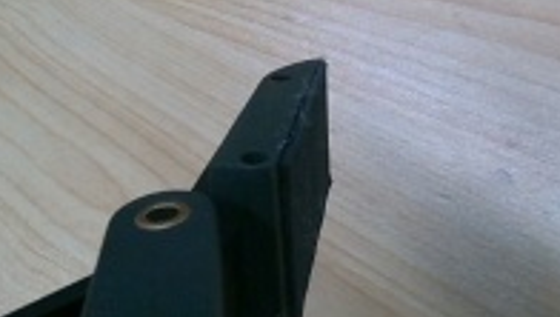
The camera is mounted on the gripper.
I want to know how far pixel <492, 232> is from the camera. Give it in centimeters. 12.8 cm
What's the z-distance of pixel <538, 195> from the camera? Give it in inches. 5.0 in
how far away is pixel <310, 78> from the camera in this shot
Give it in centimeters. 9.8 cm
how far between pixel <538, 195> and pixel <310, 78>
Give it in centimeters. 6.2 cm
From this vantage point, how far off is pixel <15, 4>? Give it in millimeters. 196 mm
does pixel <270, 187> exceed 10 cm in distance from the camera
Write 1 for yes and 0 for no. 0
